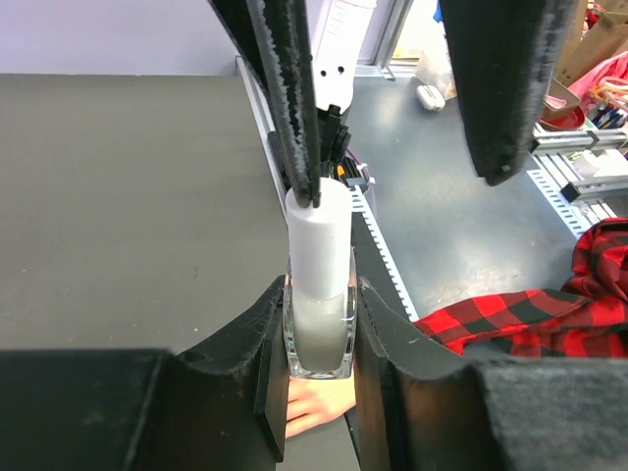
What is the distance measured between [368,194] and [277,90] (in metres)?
0.525

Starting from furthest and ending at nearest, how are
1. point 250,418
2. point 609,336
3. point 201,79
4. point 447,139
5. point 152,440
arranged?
point 447,139
point 201,79
point 609,336
point 250,418
point 152,440

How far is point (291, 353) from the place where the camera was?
11.2 cm

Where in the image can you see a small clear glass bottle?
(319, 339)

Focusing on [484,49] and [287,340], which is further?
[287,340]

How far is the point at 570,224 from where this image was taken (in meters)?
0.645

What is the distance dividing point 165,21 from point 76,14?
0.123 m

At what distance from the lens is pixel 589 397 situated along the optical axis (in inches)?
1.22

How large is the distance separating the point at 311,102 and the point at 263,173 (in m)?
0.511

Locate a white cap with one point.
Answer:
(319,235)

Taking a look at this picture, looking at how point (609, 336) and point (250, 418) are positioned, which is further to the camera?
point (609, 336)

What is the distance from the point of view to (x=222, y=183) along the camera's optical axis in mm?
540

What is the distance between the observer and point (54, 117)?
0.545 meters

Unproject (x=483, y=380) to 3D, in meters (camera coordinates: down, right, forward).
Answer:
(0.012, 0.014, 0.032)

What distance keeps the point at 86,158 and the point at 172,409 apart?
57.4 centimetres

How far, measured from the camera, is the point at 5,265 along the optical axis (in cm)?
41.1

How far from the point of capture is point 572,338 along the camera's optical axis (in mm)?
487

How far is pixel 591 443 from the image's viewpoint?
0.095ft

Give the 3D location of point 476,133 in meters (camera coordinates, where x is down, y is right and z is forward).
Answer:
(-0.023, 0.035, 0.086)
